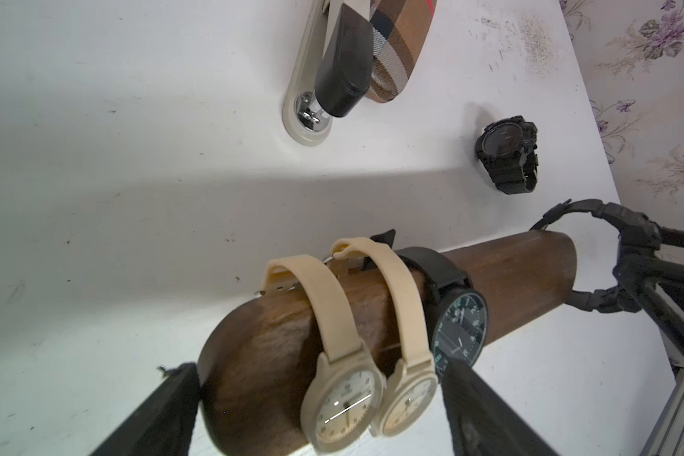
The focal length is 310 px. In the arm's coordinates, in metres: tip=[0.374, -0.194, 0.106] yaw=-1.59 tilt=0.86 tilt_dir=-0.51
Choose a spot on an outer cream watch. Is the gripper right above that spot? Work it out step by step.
Outer cream watch: at (341, 402)
Going straight down, the gripper lands at: (322, 376)
Error right in the picture ≈ 0.008 m
Error up in the picture ≈ -0.008 m
Picture right, in the arm's axes = (cos(yaw), sin(yaw)) = (cos(-1.59), sin(-1.59)) = (-0.019, -1.000)
Picture up, in the arm's axes = (-sin(yaw), cos(yaw)) = (1.000, -0.019)
Move = error right × picture right + error up × picture up = 0.008 × (-0.019, -1.000) + (-0.008) × (1.000, -0.019) = (-0.008, -0.008) m
Goal = tip + move = (0.374, -0.194) + (-0.008, -0.008) = (0.366, -0.202) m
Distance to move = √((-0.008)² + (-0.008)²) = 0.011 m
Lined up (within 0.02 m)? 0.011 < 0.02, so yes
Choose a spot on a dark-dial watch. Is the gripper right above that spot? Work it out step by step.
Dark-dial watch: at (459, 326)
Going straight down, the gripper lands at: (322, 376)
Error right in the picture ≈ 0.071 m
Error up in the picture ≈ 0.010 m
Picture right, in the arm's axes = (cos(yaw), sin(yaw)) = (cos(-1.59), sin(-1.59)) = (-0.019, -1.000)
Picture up, in the arm's axes = (-sin(yaw), cos(yaw)) = (1.000, -0.019)
Move = error right × picture right + error up × picture up = 0.071 × (-0.019, -1.000) + 0.010 × (1.000, -0.019) = (0.009, -0.071) m
Goal = tip + move = (0.374, -0.194) + (0.009, -0.071) = (0.383, -0.265) m
Distance to move = √(0.009² + (-0.071)²) = 0.072 m
Lined up (within 0.02 m)? 0.072 ≥ 0.02, so no
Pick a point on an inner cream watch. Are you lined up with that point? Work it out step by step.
Inner cream watch: at (404, 404)
Going straight down, the gripper lands at: (322, 376)
Error right in the picture ≈ 0.040 m
Error up in the picture ≈ -0.015 m
Picture right, in the arm's axes = (cos(yaw), sin(yaw)) = (cos(-1.59), sin(-1.59)) = (-0.019, -1.000)
Picture up, in the arm's axes = (-sin(yaw), cos(yaw)) = (1.000, -0.019)
Move = error right × picture right + error up × picture up = 0.040 × (-0.019, -1.000) + (-0.015) × (1.000, -0.019) = (-0.016, -0.040) m
Goal = tip + move = (0.374, -0.194) + (-0.016, -0.040) = (0.358, -0.234) m
Distance to move = √((-0.016)² + (-0.040)²) = 0.043 m
Lined up (within 0.02 m)? 0.043 ≥ 0.02, so no
